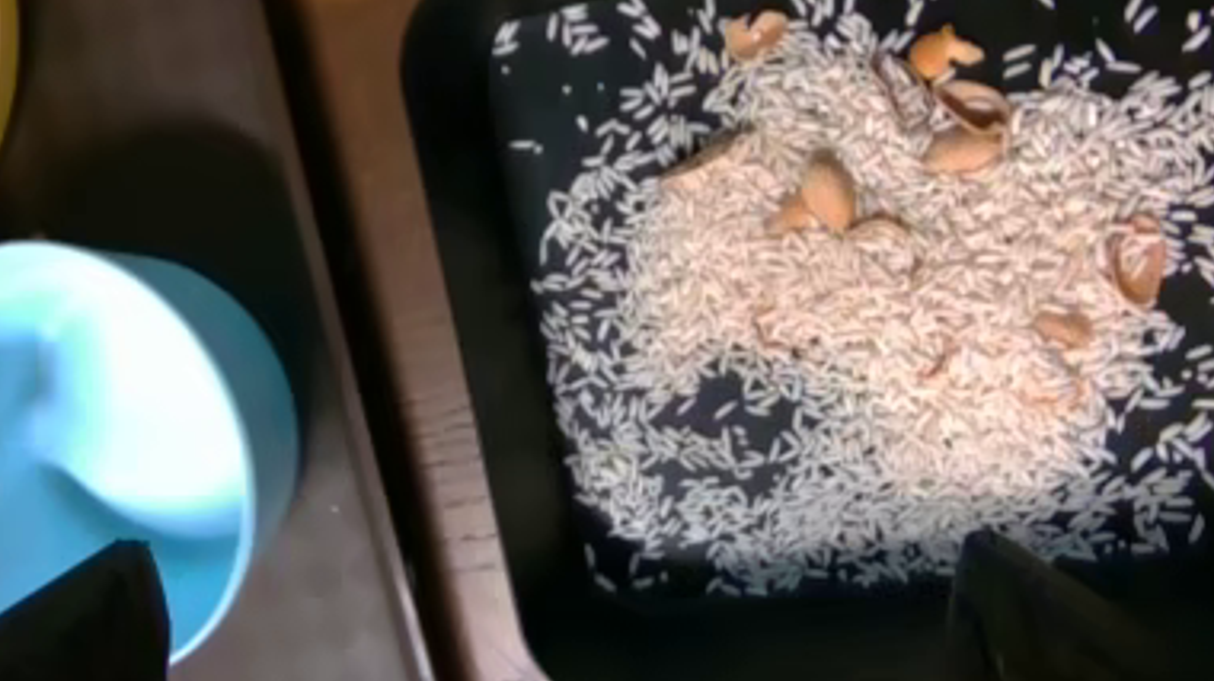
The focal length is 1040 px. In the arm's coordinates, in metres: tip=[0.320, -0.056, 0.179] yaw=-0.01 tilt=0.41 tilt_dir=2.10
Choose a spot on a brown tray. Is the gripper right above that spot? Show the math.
Brown tray: pixel (151, 155)
Going straight down, the gripper lands at: (695, 327)
Error right in the picture ≈ -0.161 m
Error up in the picture ≈ 0.045 m
Picture right, in the arm's axes = (cos(yaw), sin(yaw)) = (cos(-0.01), sin(-0.01)) = (1.000, -0.010)
Picture up, in the arm's axes = (-sin(yaw), cos(yaw)) = (0.010, 1.000)
Move = error right × picture right + error up × picture up = -0.161 × (1.000, -0.010) + 0.045 × (0.010, 1.000) = (-0.161, 0.047) m
Target = tip + move = (0.320, -0.056) + (-0.161, 0.047) = (0.159, -0.009) m
Length of the move = √((-0.161)² + 0.047²) = 0.168 m
Lined up (within 0.02 m)? 0.168 ≥ 0.02, so no
